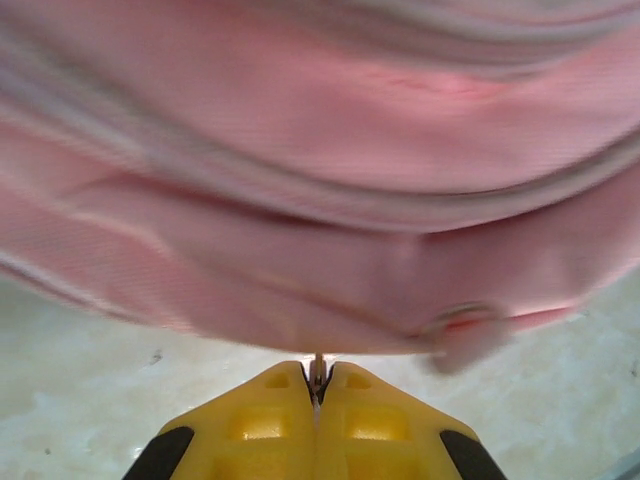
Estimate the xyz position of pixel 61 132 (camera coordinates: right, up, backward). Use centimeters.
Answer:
(-9.0, 4.0, -14.0)

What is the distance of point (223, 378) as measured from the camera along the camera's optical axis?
0.169m

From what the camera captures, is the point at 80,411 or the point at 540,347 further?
the point at 540,347

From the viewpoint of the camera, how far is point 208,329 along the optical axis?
6.39 inches

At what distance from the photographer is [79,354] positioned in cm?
15.3

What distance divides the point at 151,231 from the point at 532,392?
209 millimetres

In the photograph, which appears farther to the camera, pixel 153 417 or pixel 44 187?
pixel 153 417

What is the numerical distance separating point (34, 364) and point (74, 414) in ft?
0.083

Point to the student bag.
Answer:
[330,200]

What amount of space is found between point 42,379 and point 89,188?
0.077m

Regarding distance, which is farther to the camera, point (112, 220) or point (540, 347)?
point (540, 347)

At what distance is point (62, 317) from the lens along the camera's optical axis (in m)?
0.151

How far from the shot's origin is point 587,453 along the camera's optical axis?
0.225 meters

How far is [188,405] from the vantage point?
0.166 metres

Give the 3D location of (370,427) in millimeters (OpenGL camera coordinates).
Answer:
(10, -34, -72)

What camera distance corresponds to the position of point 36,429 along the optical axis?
0.152 metres

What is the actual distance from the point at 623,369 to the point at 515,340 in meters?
0.081

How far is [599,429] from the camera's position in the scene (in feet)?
0.742
